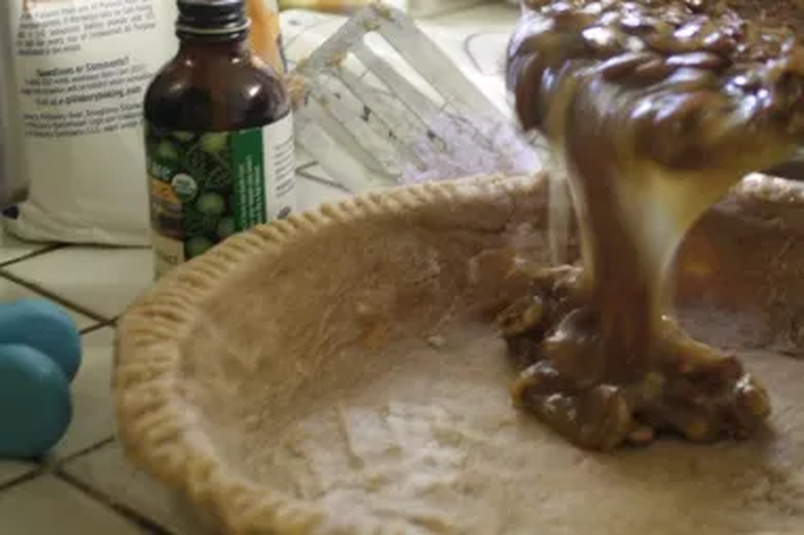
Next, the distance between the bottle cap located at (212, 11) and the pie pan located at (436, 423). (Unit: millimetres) About 149 mm
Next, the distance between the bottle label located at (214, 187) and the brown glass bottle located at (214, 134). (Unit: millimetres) About 18 mm
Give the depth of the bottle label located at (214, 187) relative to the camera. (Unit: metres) About 0.795 m
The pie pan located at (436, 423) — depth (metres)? About 0.757 m
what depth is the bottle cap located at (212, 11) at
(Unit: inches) About 30.7 in
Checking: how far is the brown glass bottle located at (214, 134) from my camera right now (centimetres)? About 78.9 cm
